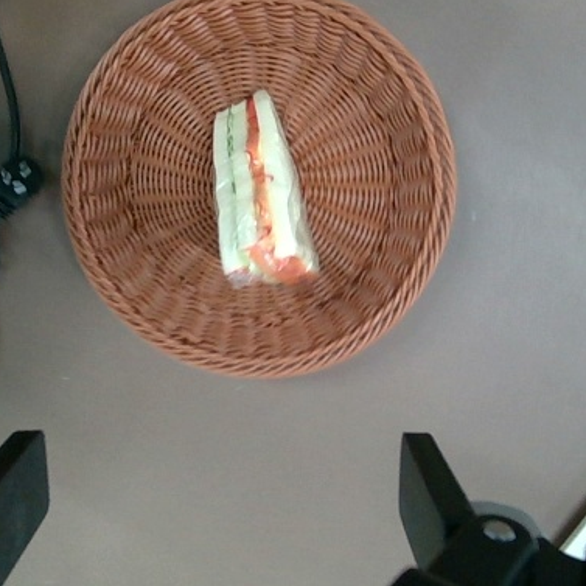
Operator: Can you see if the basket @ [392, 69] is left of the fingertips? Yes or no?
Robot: no
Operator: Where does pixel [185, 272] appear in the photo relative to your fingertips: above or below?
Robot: above
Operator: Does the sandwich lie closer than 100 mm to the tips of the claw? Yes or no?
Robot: no
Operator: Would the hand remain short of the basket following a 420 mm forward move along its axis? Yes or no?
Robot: no
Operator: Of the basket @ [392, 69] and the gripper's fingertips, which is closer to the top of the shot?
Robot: the basket @ [392, 69]
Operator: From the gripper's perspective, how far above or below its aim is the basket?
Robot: up: 133 mm
